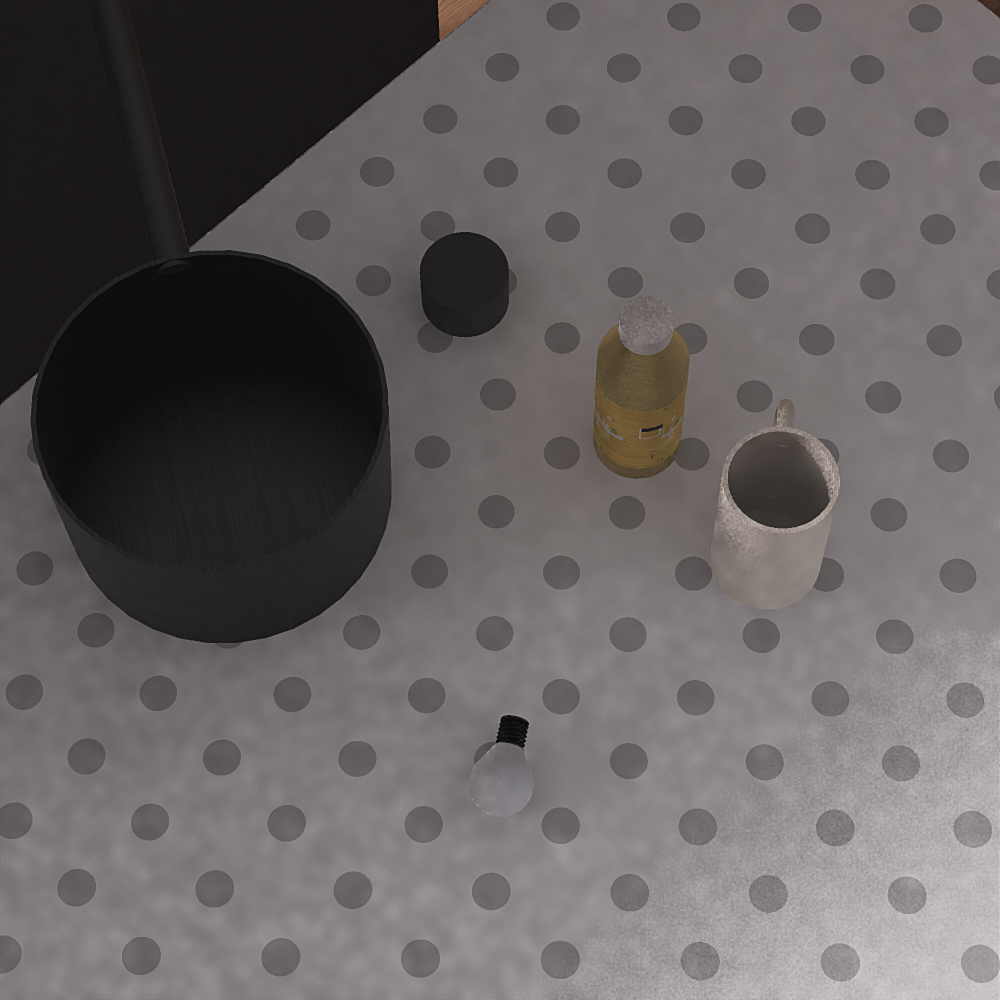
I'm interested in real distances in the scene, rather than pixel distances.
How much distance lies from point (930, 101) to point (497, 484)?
1.251ft

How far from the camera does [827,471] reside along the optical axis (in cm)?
159.0

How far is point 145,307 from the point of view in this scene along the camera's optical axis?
1.66 m

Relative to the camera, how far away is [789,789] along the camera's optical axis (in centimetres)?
161.8

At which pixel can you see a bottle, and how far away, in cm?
(640, 390), 159.6 cm

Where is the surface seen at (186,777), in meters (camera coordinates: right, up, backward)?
(-0.179, -0.158, -1.623)

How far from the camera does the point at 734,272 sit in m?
1.75

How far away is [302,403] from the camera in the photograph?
1715 millimetres

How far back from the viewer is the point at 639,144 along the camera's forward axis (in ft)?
5.88

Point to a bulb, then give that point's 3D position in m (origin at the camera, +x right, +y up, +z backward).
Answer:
(504, 771), at (0.003, -0.151, -1.585)

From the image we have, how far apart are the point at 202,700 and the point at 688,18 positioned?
0.55 meters

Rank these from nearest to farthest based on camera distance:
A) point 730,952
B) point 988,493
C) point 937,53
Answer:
1. point 730,952
2. point 988,493
3. point 937,53

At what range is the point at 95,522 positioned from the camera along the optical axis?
168.4 cm

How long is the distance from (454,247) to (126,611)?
0.971ft

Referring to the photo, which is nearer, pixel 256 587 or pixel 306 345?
pixel 256 587

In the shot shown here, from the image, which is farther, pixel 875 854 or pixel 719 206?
pixel 719 206

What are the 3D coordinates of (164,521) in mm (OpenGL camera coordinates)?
(-198, -13, -1684)

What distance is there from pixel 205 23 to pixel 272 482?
2.207ft

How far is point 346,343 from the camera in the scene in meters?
1.66
